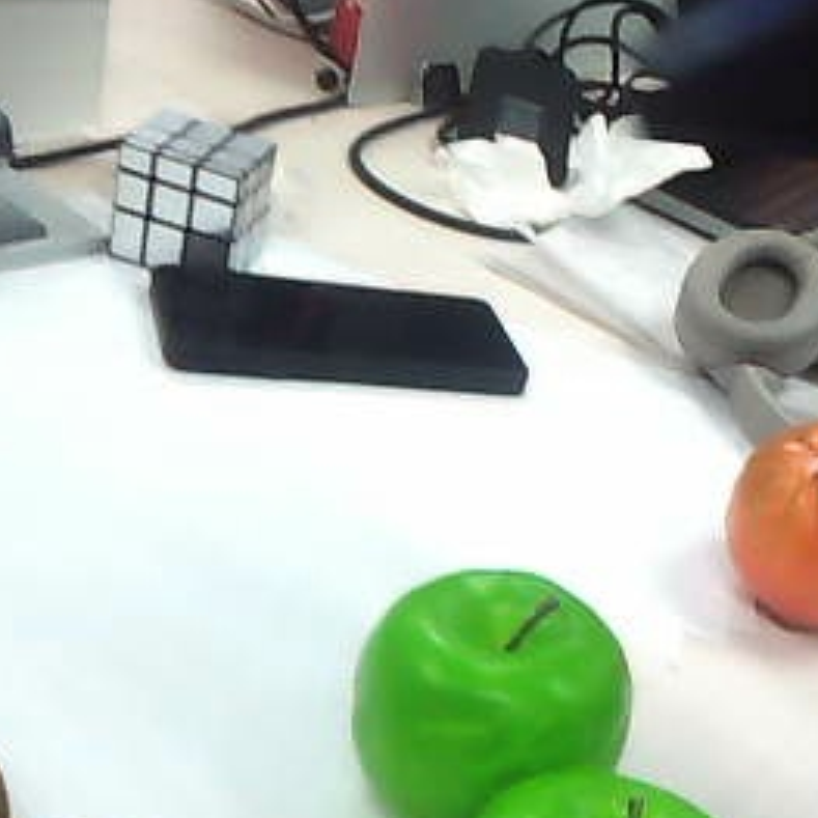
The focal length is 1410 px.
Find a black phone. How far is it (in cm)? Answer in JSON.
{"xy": [222, 325], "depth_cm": 61.8}
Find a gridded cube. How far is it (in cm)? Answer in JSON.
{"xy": [194, 178], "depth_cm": 64.4}
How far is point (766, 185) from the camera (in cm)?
93.9
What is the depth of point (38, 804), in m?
0.386
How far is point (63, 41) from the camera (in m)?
0.726
